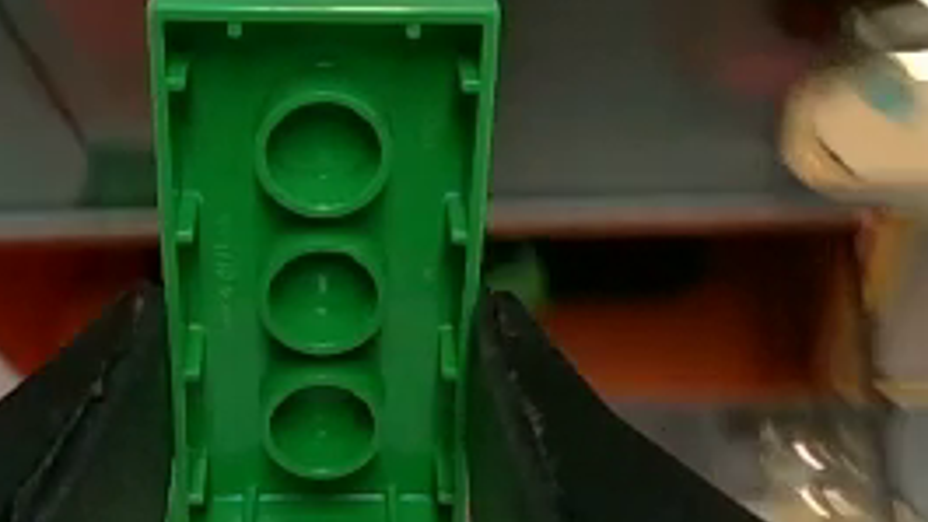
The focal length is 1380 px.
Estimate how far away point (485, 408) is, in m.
0.123
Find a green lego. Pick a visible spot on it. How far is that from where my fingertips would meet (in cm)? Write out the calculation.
Where the fingertips would meet: at (324, 324), depth ≈ 14.9 cm
Green lego: at (323, 99), depth ≈ 12.5 cm
Forward = object depth - fingertip depth = 12.5 - 14.9 = -2.4 cm
Right of the fingertips ≈ 0.1 cm
Down from the fingertips ≈ -2.3 cm
Total distance = √(forward² + right² + down²) = √((-2.4)² + 0.1² + (-2.3)²) = 3.3 cm
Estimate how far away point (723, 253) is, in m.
0.278
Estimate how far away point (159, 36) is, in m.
0.122
